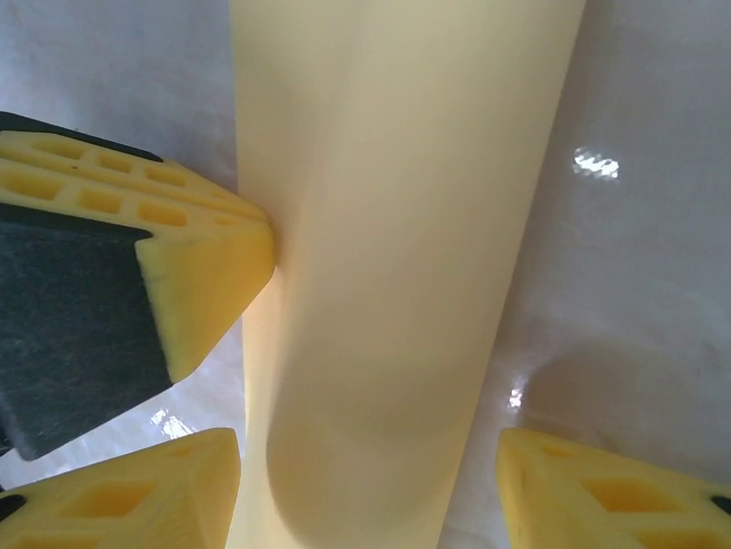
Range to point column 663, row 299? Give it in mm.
79 millimetres.

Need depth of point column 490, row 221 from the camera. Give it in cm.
8.8 centimetres.

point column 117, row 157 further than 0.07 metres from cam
Yes.

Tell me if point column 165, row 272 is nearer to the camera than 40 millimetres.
No.

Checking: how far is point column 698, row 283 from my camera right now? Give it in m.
0.075 metres.

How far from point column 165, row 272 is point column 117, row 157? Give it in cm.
4.5 centimetres.

